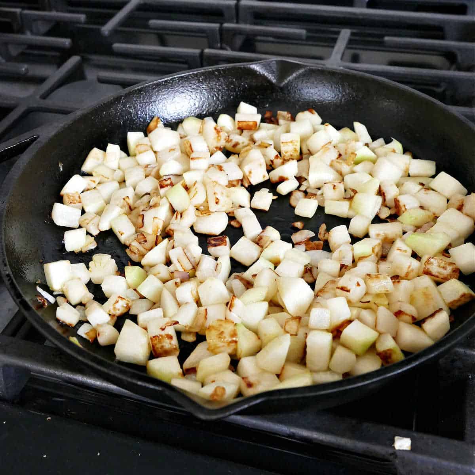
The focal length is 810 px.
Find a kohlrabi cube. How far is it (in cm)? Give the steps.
Location: (132, 344)
Endpoints: (128, 320), (137, 363)
Size in the image = sqrt((137 - 128)^2 + (363 - 320)^2) = 44 px
True size ≈ 2.3 cm
Distance = focal length * true size / size in the image = 810 * 2.3 / 44 = 42.3 cm
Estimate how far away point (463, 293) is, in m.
0.417
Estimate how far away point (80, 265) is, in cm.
46.2
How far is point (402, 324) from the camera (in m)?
0.405
